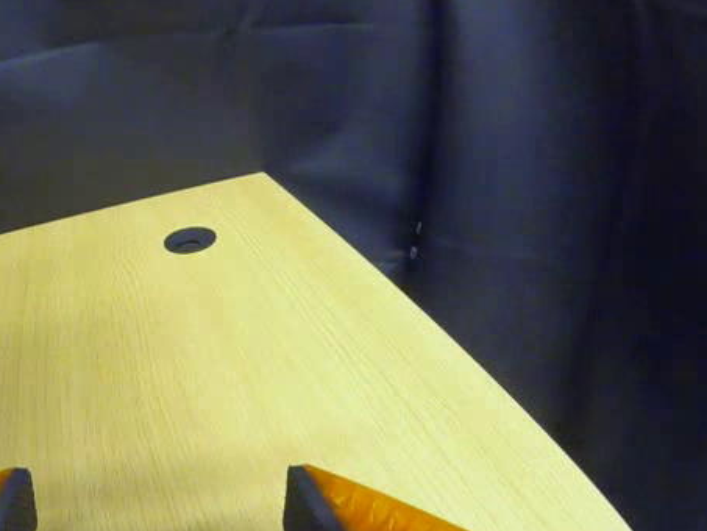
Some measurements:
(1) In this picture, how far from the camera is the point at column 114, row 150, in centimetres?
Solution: 49.2 centimeters.
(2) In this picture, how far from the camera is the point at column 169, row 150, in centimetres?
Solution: 52.9 centimeters.
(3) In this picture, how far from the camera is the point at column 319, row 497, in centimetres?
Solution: 13.0 centimeters.
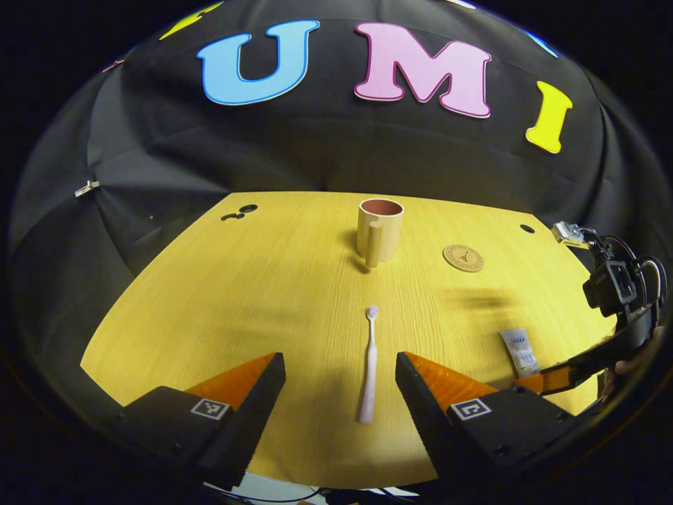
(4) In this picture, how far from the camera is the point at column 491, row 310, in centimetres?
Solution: 28.3 centimeters.
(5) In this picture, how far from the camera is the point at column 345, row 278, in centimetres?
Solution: 35.5 centimeters.
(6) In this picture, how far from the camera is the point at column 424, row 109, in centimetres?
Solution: 41.6 centimeters.
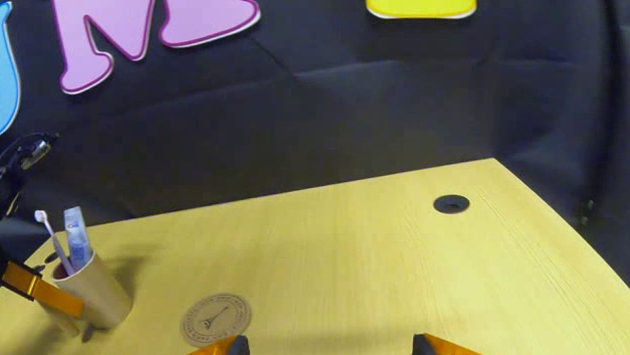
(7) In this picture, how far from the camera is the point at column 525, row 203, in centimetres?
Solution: 38.0 centimeters.
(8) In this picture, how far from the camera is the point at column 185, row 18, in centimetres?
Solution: 39.3 centimeters.
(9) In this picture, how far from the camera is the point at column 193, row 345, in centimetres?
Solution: 27.6 centimeters.
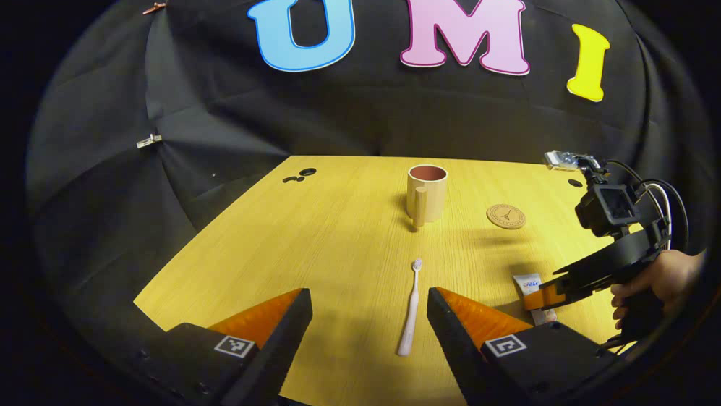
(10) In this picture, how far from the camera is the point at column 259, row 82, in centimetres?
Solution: 56.3 centimeters.
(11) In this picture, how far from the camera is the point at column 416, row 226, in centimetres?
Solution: 40.8 centimeters.
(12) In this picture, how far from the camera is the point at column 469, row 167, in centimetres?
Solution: 62.2 centimeters.
